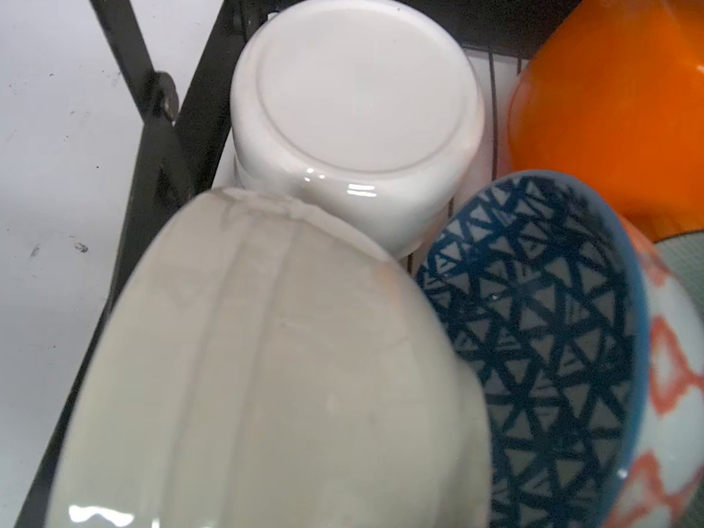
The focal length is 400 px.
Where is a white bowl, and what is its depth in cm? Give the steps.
Location: (353, 98)
Opposite edges: (240, 56), (469, 163)
Apparent span = √((469 - 240)² + (163 - 56)²) = 253 px
Physical span ≈ 9.6 cm
Distance from the camera = focal length × physical span / apparent span = 400 × 9.6 / 253 = 15.2 cm
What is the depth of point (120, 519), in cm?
5.0
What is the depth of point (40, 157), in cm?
23.2
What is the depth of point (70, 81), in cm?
25.2
